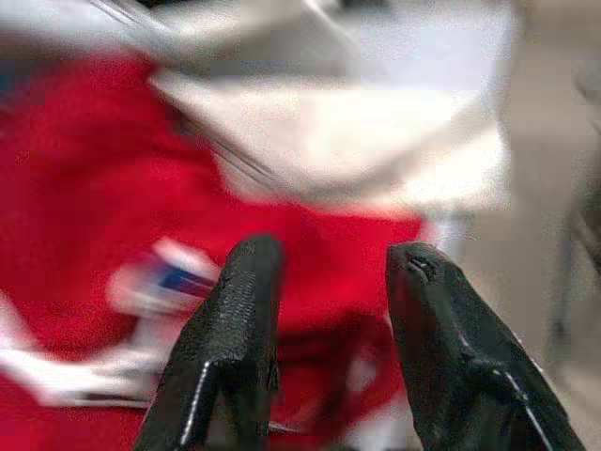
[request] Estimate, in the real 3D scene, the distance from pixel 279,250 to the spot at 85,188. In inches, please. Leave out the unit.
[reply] 6.1
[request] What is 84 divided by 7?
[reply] 12
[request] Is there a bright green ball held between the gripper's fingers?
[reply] No, there isn't
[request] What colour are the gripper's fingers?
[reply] The gripper's fingers are black.
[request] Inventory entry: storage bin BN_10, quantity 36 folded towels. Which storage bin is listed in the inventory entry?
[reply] The storage bin listed is BN_10.
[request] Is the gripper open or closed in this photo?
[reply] It is open
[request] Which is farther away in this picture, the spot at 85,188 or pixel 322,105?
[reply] pixel 322,105
